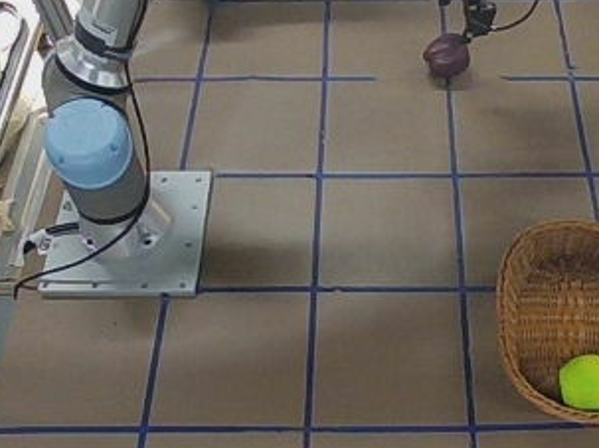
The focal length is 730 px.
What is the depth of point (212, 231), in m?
1.240
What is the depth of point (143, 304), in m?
1.169
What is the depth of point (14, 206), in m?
2.294
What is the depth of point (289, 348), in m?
1.129
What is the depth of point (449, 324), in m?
1.148
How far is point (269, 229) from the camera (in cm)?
124.3
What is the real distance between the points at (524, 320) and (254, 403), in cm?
43.2
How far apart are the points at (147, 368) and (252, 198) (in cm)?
35.4
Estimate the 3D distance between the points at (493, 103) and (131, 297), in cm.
75.0
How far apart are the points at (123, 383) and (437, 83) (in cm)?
80.6
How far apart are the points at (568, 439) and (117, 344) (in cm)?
69.8
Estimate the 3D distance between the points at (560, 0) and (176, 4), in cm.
80.4
